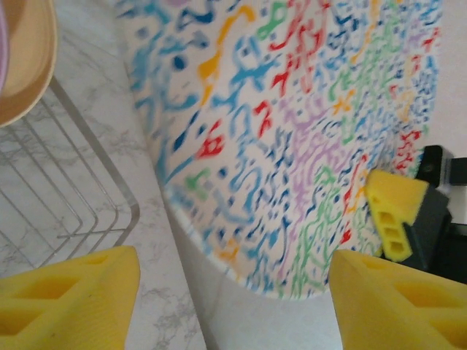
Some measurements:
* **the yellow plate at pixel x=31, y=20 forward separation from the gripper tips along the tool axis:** 17.0 centimetres
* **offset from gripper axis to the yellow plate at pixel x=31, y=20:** 15.4 centimetres to the left, 6.9 centimetres up
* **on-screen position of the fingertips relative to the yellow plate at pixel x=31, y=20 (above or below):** below
